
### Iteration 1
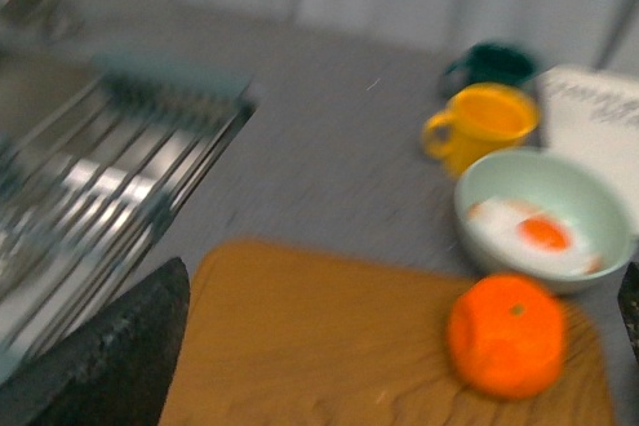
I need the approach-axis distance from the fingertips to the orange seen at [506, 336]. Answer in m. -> roughly 0.14 m

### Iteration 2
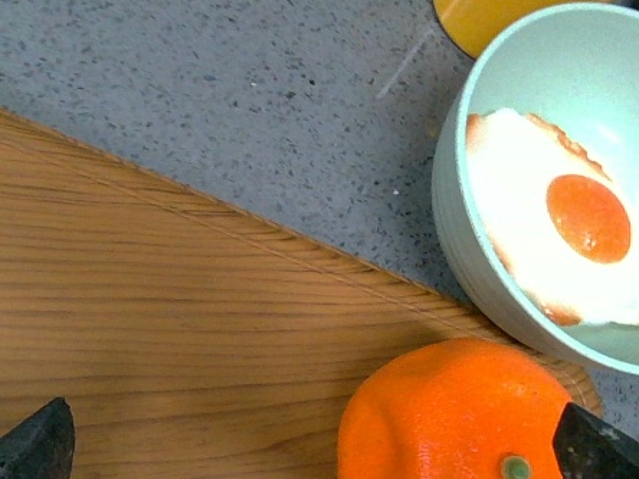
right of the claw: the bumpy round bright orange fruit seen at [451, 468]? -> yes
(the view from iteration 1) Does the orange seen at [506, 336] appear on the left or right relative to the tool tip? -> right
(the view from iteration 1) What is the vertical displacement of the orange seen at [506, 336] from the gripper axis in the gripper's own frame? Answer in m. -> down: 0.16 m
